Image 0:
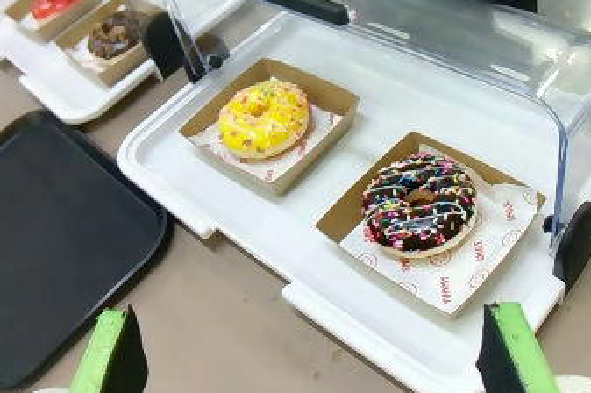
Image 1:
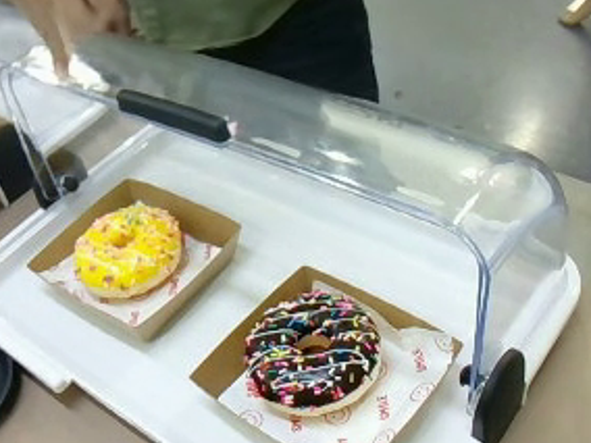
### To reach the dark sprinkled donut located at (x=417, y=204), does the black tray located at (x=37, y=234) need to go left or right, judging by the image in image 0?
right

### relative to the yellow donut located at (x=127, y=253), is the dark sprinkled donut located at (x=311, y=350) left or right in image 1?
right

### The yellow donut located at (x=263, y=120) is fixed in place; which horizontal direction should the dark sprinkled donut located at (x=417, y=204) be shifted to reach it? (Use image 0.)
left

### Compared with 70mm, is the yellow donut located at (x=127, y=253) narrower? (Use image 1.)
No.

